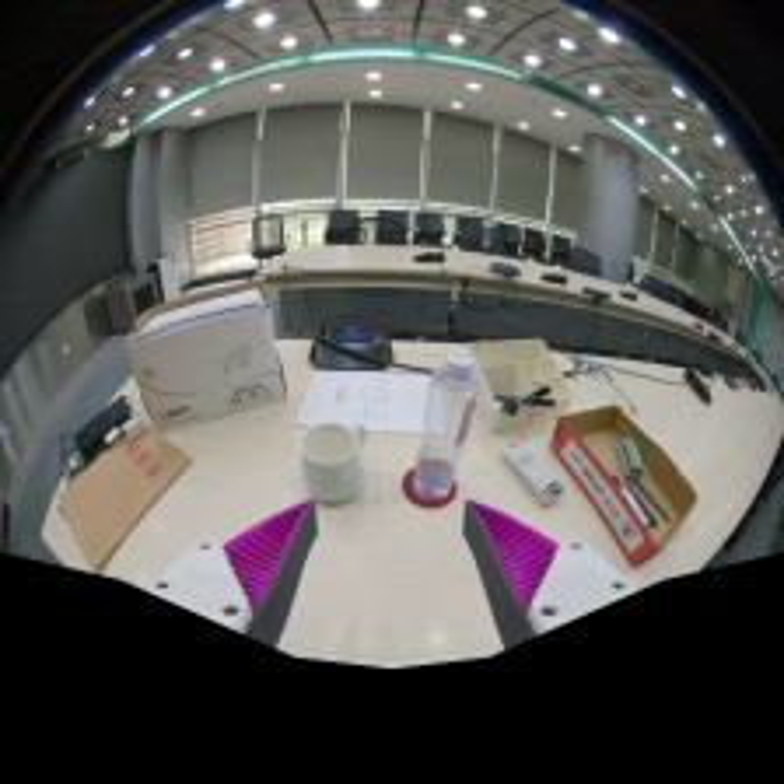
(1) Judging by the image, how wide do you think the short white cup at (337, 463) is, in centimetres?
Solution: Approximately 7.6 centimetres
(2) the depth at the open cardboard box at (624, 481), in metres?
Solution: Approximately 0.474 metres
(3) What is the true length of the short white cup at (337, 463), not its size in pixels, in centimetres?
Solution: Approximately 11.5 centimetres
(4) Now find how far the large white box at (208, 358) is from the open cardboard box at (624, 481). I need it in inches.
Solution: Approximately 34.1 inches
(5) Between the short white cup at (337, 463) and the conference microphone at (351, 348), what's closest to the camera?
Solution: The short white cup
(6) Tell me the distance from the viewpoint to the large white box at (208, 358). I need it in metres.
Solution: Approximately 0.501 metres
